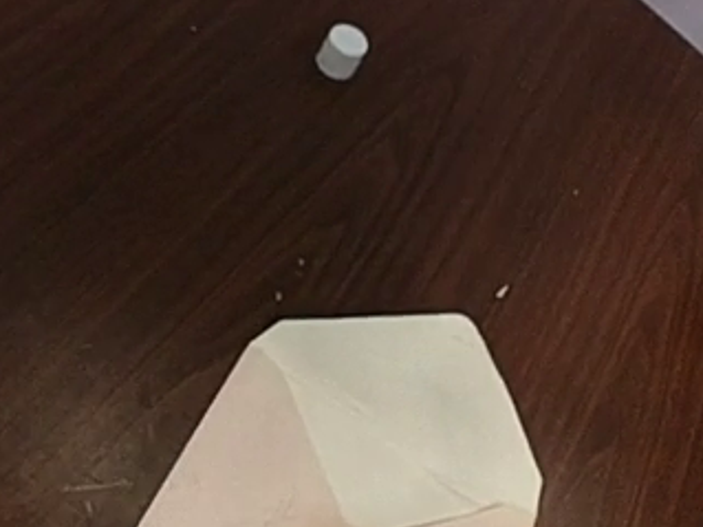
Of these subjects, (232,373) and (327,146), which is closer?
(232,373)

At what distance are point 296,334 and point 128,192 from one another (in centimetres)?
10.2

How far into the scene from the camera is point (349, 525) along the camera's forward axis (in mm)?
305

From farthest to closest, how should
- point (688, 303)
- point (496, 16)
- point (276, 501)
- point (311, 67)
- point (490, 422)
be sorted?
point (496, 16) → point (688, 303) → point (311, 67) → point (490, 422) → point (276, 501)

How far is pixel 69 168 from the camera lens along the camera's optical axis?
0.329 meters

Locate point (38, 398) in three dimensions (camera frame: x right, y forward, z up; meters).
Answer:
(-0.126, 0.281, -0.056)

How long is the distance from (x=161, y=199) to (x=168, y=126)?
0.043m

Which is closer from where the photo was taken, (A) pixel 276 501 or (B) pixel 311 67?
(A) pixel 276 501

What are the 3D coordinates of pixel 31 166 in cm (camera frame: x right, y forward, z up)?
(-14.9, 32.1, 4.3)

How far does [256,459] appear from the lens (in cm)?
30.4

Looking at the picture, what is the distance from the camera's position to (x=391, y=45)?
0.444 metres

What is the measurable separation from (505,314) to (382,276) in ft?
0.234

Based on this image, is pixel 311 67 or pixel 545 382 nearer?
pixel 545 382

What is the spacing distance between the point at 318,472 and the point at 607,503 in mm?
158

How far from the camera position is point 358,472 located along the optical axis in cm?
31.6

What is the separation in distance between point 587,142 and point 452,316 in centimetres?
18.3

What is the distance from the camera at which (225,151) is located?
36.6 centimetres

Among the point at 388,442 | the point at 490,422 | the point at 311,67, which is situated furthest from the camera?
the point at 311,67

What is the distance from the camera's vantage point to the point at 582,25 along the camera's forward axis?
1.761 ft

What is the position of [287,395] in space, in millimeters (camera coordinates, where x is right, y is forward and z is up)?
(-28, 322, -58)

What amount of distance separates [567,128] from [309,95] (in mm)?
181

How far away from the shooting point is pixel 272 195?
365 millimetres

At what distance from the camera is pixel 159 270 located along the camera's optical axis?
0.325 m
